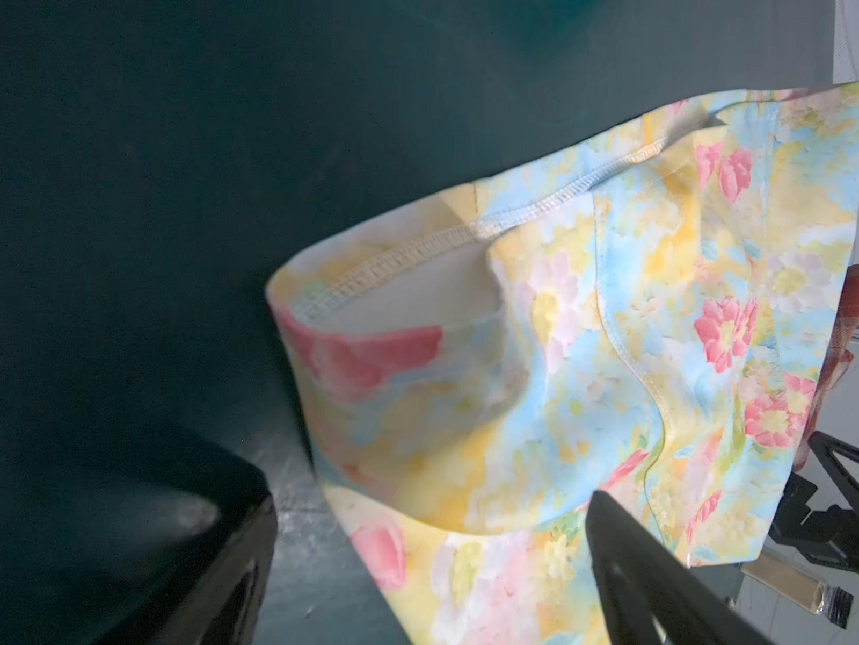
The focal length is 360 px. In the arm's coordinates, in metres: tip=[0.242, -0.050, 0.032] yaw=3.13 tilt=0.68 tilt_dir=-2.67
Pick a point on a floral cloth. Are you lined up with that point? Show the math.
Floral cloth: at (566, 330)
Where the gripper would land if lowered straight down: (406, 499)
Gap right in the picture ≈ 0.081 m
Gap up in the picture ≈ 0.034 m
Picture right, in the arm's axes = (cos(yaw), sin(yaw)) = (cos(3.13), sin(3.13)) = (-1.000, 0.012)
Picture up, in the arm's axes = (-sin(yaw), cos(yaw)) = (-0.012, -1.000)
Move = gap right × picture right + gap up × picture up = 0.081 × (-1.000, 0.012) + 0.034 × (-0.012, -1.000) = (-0.081, -0.033) m
New position = tip + move = (0.242, -0.050) + (-0.081, -0.033) = (0.161, -0.083) m
Length of the move = √((-0.081)² + (-0.033)²) = 0.087 m
Lined up (within 0.02 m)? 0.087 ≥ 0.02, so no
